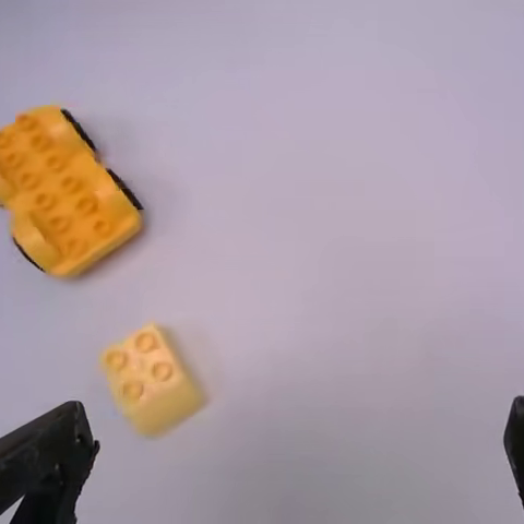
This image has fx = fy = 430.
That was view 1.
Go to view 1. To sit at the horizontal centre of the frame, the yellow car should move right.
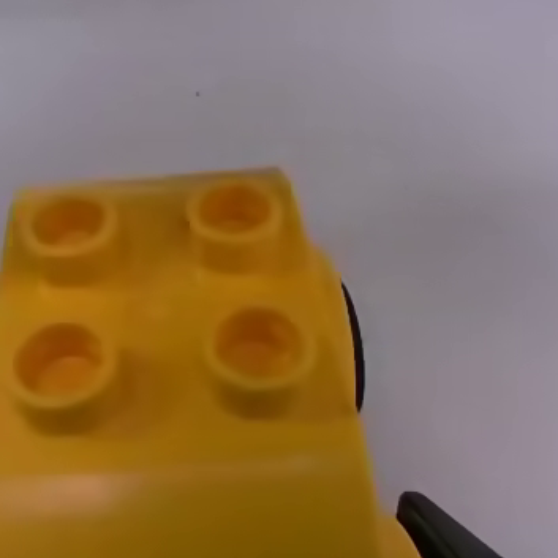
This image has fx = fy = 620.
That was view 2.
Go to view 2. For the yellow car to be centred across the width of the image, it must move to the right.
